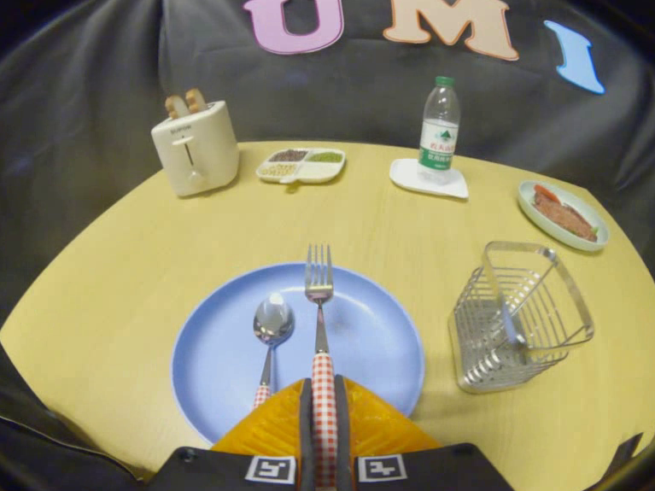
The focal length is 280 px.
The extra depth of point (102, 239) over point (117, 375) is 191 millimetres.
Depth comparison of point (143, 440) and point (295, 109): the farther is point (295, 109).
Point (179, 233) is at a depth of 379 millimetres.
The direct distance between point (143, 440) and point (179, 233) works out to 324 millimetres.
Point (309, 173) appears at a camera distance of 481 millimetres.
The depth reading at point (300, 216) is 398 millimetres.
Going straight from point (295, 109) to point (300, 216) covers 494 millimetres.
